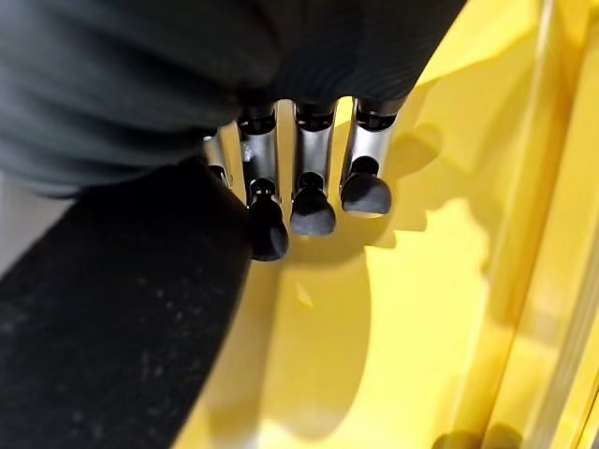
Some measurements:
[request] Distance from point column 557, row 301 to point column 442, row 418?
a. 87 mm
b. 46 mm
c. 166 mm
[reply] a.
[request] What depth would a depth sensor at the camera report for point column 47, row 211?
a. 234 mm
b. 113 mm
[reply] b.
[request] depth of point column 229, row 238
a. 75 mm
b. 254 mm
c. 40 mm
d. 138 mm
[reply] a.
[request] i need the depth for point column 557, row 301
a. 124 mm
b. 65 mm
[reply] a.
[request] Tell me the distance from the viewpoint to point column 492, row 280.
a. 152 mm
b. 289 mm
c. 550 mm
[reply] a.
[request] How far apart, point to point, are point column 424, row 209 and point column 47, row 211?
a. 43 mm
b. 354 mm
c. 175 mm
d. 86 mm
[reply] c.
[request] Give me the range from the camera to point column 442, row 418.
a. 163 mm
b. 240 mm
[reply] a.
